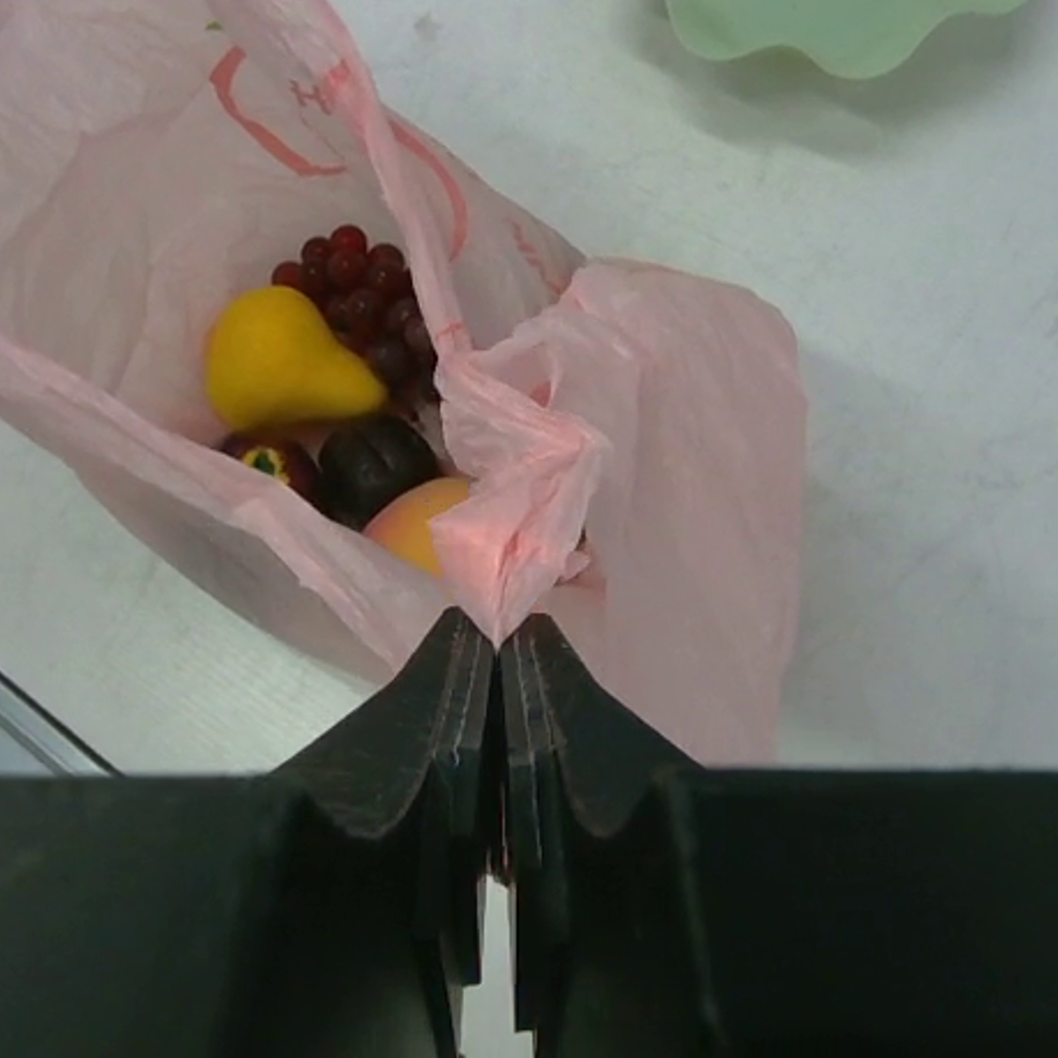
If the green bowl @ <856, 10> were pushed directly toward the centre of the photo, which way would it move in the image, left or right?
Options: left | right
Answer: left
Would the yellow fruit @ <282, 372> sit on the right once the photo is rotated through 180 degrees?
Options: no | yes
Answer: yes
